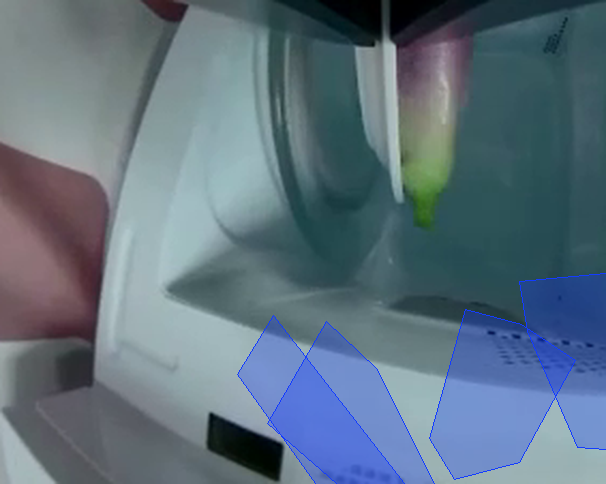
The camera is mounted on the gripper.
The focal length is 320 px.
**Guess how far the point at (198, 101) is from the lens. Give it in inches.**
4.0 in

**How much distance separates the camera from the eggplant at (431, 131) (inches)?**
4.4 in

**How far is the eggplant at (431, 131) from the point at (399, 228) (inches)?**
8.2 in

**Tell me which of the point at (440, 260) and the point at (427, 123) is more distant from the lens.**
the point at (440, 260)

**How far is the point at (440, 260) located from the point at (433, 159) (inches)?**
7.9 in

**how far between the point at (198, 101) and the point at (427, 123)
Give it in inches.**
3.3 in

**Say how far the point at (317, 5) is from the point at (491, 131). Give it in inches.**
11.3 in

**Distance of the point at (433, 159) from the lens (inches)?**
4.5 in

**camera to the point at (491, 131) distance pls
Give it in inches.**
11.0 in

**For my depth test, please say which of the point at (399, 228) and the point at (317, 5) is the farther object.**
the point at (399, 228)

